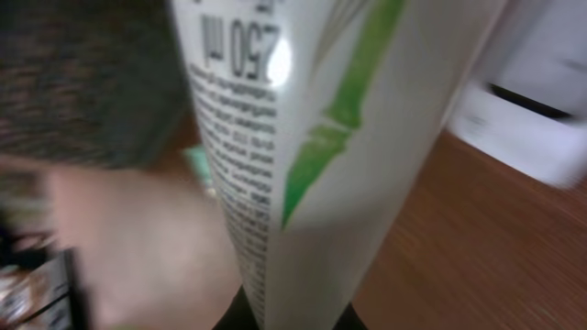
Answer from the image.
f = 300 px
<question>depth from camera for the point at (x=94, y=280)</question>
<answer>53.2cm</answer>
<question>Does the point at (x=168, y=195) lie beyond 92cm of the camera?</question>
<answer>No</answer>
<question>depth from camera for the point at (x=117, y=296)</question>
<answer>48.3cm</answer>
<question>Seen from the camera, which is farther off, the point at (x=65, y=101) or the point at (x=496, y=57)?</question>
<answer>The point at (x=65, y=101)</answer>
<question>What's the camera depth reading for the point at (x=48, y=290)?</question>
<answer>55.4cm</answer>
